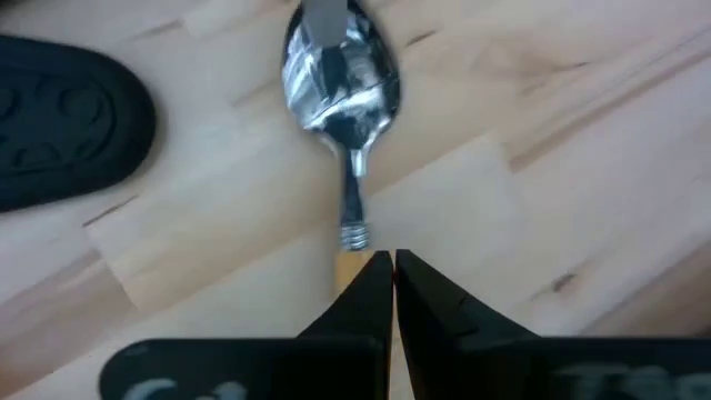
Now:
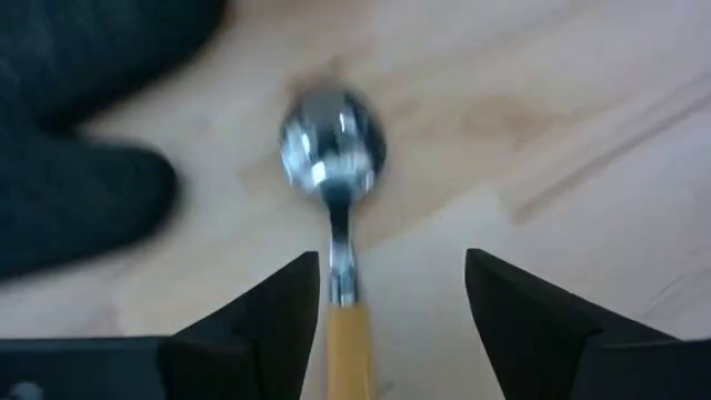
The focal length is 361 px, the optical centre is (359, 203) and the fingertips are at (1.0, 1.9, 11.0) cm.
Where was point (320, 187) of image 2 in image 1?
[330, 129]
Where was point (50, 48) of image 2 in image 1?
out of view
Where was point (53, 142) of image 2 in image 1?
out of view
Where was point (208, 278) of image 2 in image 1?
[203, 220]
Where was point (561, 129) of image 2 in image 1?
[566, 77]
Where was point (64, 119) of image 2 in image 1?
out of view
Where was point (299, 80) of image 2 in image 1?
out of view
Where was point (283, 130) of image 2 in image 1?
[284, 54]
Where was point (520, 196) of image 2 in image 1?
[519, 145]
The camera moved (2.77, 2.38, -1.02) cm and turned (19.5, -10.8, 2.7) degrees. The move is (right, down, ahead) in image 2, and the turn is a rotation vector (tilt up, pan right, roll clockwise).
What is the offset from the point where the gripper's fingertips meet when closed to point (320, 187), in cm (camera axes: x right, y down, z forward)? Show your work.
Match in image 1: (330, 129)
Lens distortion: small
Without the rotation = (330, 129) rotated by (-19.5, 10.8, -2.7) degrees = (398, 253)
Disparity in x = 398 - 320 = 78 px
Pixels from centre = 398 - 359 = 39 px
Depth = (focal length × move right - pixels from centre × move ahead) / disparity = (361 × 2.77 - 39 × (-1.02)) / 78 = (999.97 - (-39.78)) / 78 = 1039.75 / 78 = 13.3 cm
Right of the camera = (x - centre x) × depth / focal length = (320 - 359) × 13.3 / 361 = -1.4 cm
Down from the camera = (y - centre y) × depth / focal length = (187 - 203) × 13.3 / 361 = -0.6 cm
Offset = (right, down, depth) - fingertips = (-1.4, -0.6, 13.3) - (1.0, 1.9, 11.0) = (-2.4, -2.5, 2.3) cm
If I closed now, would that point be between the fingertips? no
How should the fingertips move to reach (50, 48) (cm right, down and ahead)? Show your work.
Match in image 1: out of view, so can't triangulate
Depth ≈ 16.2 cm
Right of the camera ≈ -14.0 cm
Down from the camera ≈ -7.1 cm
Offset = (right, down, depth) - fingertips = (-14.0, -7.1, 16.2) - (1.0, 1.9, 11.0) = (-15.0, -9.0, 5.2) cm
If I closed now, would that point be between the fingertips? no
